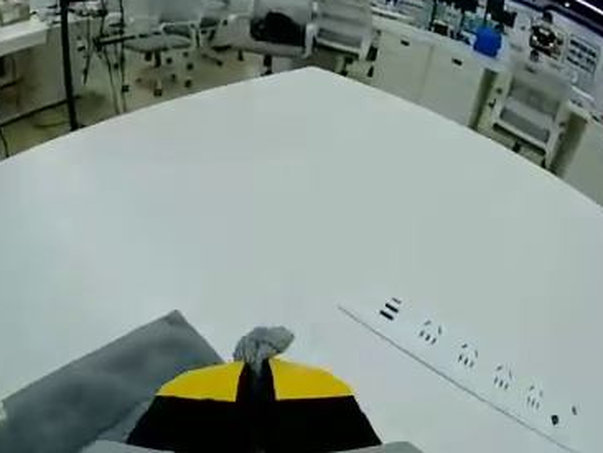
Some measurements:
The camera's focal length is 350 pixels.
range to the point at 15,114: 1.951 m
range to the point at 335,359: 0.248 m
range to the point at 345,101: 0.680 m
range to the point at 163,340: 0.230 m
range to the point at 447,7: 4.388 m
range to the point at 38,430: 0.148 m
